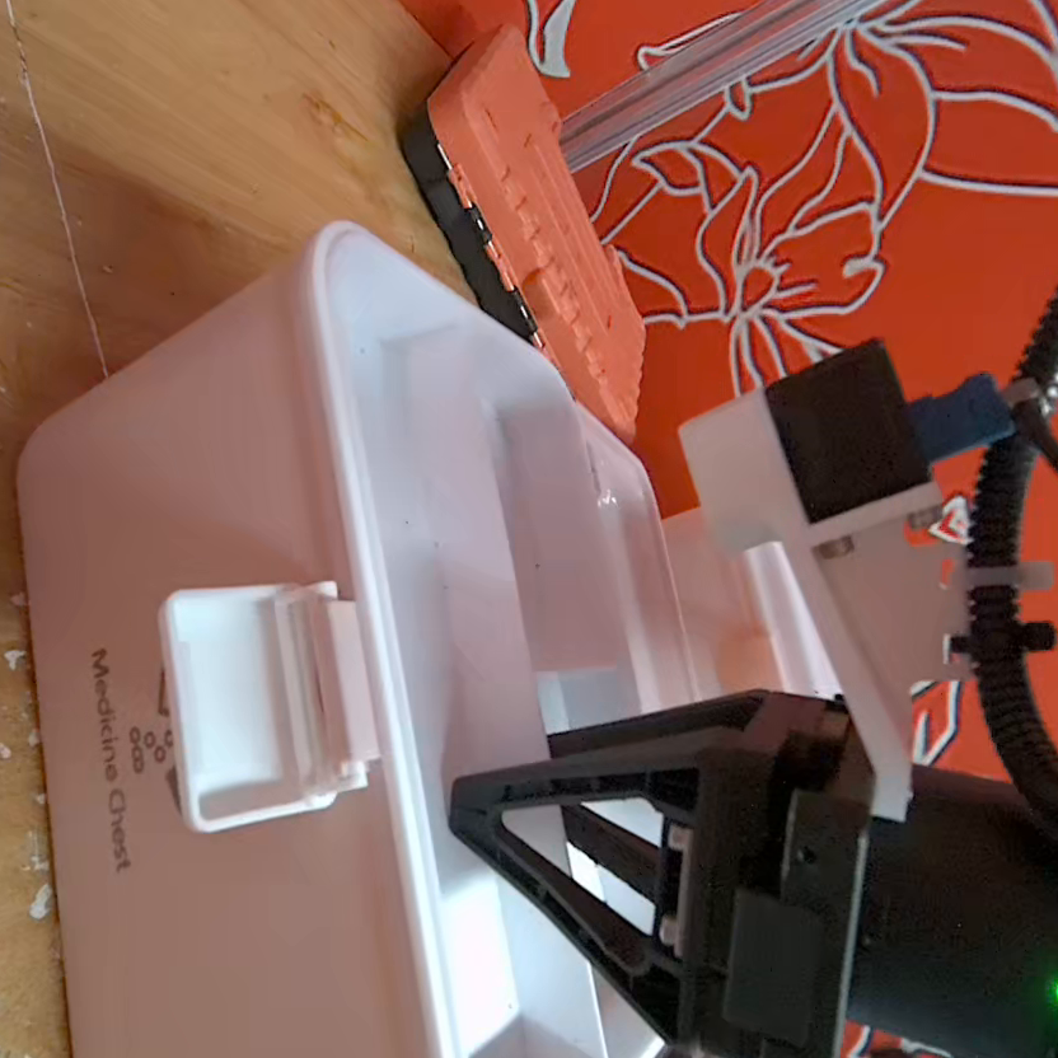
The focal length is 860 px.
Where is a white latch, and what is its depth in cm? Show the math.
Location: (265, 649)
Endpoints: (172, 713), (371, 692)
Size in the image = √((371 − 172)² + (713 − 692)²) = 200 px
Physical size ≈ 4.0 cm
Depth = focal length × physical size ÷ size in the image = 860 × 4.0 ÷ 200 = 17.2 cm
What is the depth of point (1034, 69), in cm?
66.0
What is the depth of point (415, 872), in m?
0.18
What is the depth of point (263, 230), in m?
0.41
